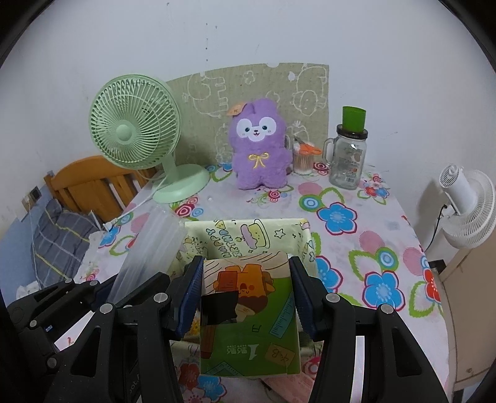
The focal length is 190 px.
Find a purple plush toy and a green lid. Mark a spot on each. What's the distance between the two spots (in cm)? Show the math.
Purple plush toy: at (258, 148), depth ≈ 40.0 cm
Green lid: at (354, 120), depth ≈ 30.9 cm
Difference across the image ≈ 19.8 cm
Depth difference = 40.0 - 30.9 = 9.1 cm
Distance = sqrt(difference across the image^2 + depth difference^2) = sqrt(19.8^2 + 9.1^2) = 21.8 cm
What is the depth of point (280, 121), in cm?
40.6
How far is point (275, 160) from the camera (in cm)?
40.7
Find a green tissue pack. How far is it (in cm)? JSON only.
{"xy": [248, 313], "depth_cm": 8.7}
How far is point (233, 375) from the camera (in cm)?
6.8
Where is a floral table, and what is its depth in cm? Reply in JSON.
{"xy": [356, 235], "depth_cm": 30.4}
